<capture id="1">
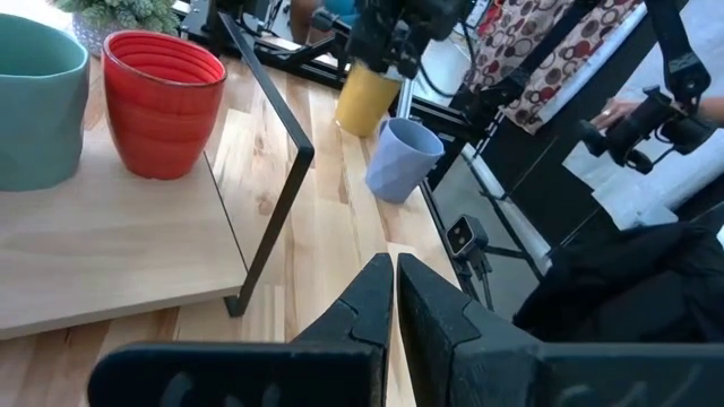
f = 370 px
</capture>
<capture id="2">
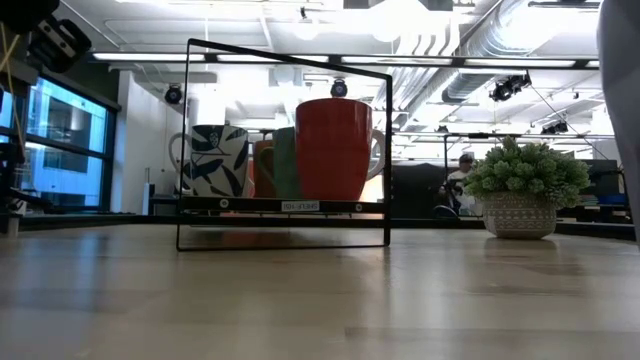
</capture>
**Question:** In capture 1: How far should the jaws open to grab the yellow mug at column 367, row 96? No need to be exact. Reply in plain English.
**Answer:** Close to 8 cm.

